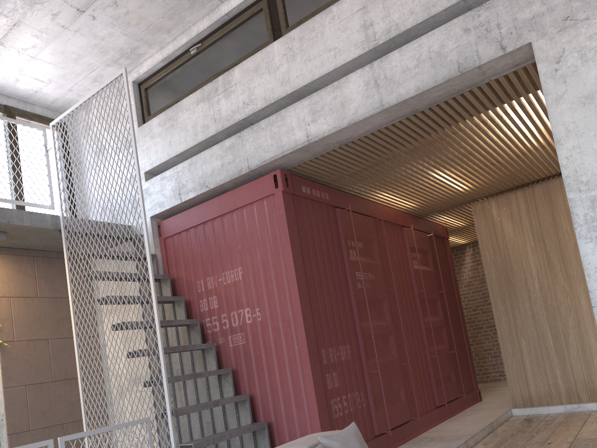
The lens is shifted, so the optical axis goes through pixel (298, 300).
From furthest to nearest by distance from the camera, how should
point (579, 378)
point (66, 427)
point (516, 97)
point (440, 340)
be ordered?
point (440, 340) → point (579, 378) → point (66, 427) → point (516, 97)

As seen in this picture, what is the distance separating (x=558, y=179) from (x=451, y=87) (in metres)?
3.78

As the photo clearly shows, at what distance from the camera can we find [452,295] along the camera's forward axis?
8694mm

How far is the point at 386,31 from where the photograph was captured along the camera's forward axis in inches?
170

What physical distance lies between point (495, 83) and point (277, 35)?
7.26ft

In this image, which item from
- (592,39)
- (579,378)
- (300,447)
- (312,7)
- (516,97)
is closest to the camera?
(300,447)

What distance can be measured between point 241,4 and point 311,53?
1.18 metres

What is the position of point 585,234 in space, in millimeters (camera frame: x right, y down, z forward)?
(1942, -448, 3459)

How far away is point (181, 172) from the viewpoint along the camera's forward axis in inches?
228

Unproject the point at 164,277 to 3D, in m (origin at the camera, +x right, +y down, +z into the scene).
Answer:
(-1.54, -0.27, 5.85)

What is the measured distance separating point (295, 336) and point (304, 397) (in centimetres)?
60

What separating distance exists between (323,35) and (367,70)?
2.06ft

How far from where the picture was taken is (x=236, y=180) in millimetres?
5400

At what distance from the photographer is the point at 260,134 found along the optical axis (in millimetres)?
5117

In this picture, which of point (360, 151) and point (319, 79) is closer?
point (319, 79)

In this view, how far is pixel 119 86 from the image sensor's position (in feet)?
21.2

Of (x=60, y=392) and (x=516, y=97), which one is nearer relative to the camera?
(x=516, y=97)

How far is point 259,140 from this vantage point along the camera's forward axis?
5126 mm

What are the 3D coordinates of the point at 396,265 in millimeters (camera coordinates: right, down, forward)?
(1350, -489, 7067)

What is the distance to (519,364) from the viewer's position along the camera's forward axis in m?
7.38

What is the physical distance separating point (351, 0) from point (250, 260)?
2.57 metres

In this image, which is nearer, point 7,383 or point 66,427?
point 7,383

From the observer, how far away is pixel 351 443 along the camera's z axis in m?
3.07
